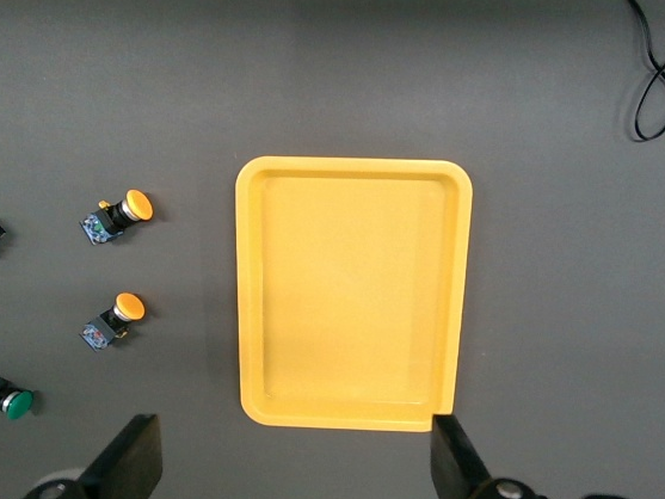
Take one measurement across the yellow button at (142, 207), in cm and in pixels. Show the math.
Actual span ≈ 3.6 cm
Edge pixels: (128, 193), (151, 216)
Span in the image = √((151 - 128)² + (216 - 193)²) = 33 px
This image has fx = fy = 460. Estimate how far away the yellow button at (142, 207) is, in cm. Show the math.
Depth = focal length · actual span / span in the image = 460 · 3.6 / 33 = 50.2 cm
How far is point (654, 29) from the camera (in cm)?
49.4
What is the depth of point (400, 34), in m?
0.508
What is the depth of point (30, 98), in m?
0.544
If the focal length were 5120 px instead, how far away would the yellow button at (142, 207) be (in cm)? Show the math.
Depth = focal length · actual span / span in the image = 5120 · 3.6 / 33 = 558.5 cm
